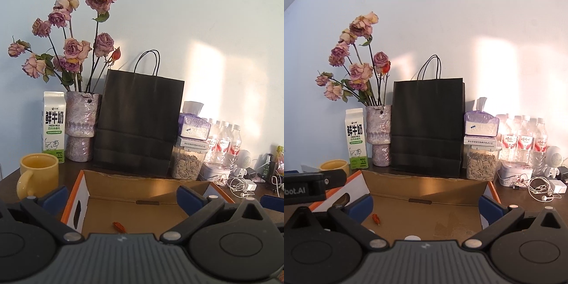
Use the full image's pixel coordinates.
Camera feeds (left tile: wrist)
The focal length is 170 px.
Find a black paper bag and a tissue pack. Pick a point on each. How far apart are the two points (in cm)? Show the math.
Black paper bag: at (137, 125), depth ~ 54.1 cm
Tissue pack: at (194, 127), depth ~ 49.8 cm
Difference in the image plane ~ 17.8 cm
Depth difference = 54.1 - 49.8 = 4.3 cm
Straight-line distance = sqrt(difference in the image plane**2 + depth difference**2) = sqrt(17.8**2 + 4.3**2) = 18.3 cm
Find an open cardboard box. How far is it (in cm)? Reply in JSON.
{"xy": [146, 185], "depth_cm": 38.5}
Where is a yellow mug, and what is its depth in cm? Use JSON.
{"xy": [39, 174], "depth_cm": 32.6}
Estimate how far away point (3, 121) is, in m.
0.695
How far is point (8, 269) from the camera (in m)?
0.033
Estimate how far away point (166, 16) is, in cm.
52.2
